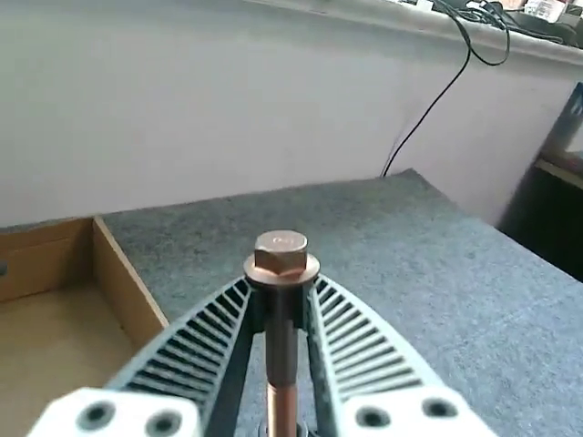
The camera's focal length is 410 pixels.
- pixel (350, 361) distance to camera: 8.8 centimetres
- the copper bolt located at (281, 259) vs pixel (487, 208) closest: The copper bolt located at (281, 259)
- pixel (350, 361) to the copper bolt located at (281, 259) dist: 3.6 centimetres
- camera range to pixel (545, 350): 41.6 centimetres
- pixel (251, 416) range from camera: 28.5 centimetres
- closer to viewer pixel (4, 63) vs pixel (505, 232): Pixel (4, 63)
